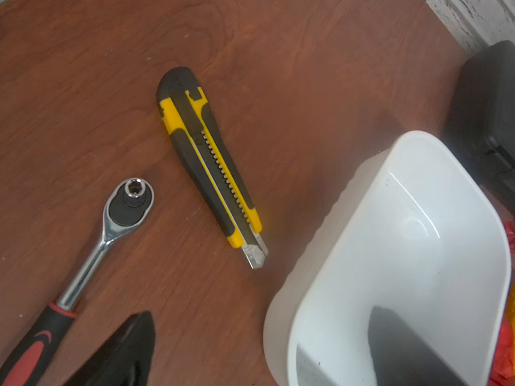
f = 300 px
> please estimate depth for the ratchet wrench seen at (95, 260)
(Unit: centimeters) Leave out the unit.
19.2
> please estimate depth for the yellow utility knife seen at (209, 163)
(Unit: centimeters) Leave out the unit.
23.7
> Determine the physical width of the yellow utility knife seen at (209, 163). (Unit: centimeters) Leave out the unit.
3.5
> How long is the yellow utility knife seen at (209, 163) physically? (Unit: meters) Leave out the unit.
0.163
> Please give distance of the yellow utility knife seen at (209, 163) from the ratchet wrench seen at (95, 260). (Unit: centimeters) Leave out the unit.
9.8
